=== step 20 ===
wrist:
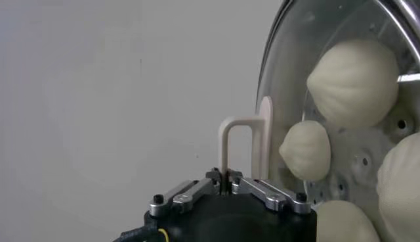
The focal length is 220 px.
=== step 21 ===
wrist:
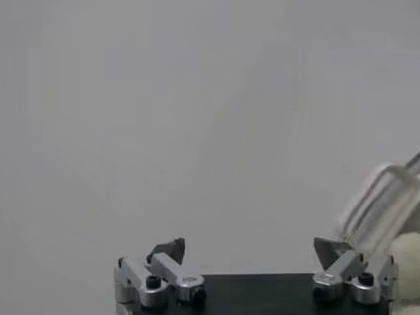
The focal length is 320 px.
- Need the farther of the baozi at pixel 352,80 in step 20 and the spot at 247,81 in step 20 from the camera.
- The spot at 247,81 in step 20
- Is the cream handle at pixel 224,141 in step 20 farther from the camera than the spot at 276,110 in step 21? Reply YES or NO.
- NO
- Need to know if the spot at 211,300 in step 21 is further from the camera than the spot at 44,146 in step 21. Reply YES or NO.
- NO
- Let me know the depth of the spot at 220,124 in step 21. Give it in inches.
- 24.8 in
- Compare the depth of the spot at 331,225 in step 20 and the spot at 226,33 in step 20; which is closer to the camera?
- The spot at 331,225 in step 20
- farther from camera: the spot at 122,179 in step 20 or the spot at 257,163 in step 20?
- The spot at 122,179 in step 20
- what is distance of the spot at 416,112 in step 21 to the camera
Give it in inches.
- 23.9 in
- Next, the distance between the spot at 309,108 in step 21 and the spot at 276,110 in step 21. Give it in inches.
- 2.6 in
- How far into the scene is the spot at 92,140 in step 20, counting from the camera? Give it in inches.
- 20.4 in
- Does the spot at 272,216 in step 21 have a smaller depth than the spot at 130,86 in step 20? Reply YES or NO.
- NO
